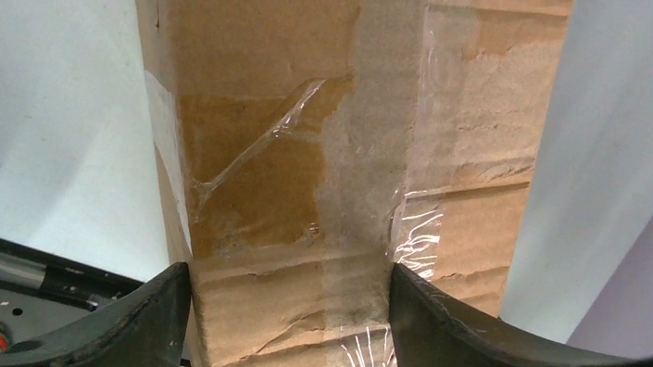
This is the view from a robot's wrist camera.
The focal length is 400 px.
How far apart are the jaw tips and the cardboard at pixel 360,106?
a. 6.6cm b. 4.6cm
a
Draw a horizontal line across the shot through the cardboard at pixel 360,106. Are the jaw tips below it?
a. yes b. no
a
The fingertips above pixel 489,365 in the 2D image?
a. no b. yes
b
